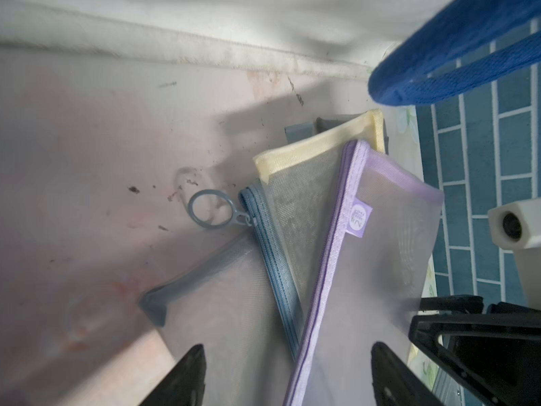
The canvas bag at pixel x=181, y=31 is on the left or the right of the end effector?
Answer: left
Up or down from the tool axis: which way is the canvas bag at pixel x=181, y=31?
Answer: up
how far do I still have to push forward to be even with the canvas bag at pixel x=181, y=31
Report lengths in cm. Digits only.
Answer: 5.7
